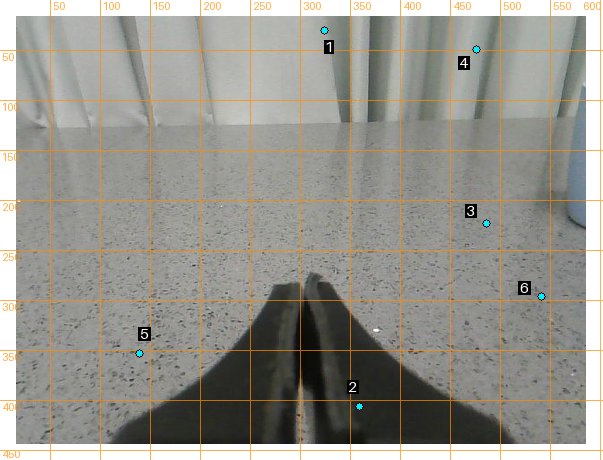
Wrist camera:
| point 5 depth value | 219 mm |
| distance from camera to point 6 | 263 mm |
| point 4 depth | 633 mm |
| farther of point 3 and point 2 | point 3 |
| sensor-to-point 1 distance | 595 mm |
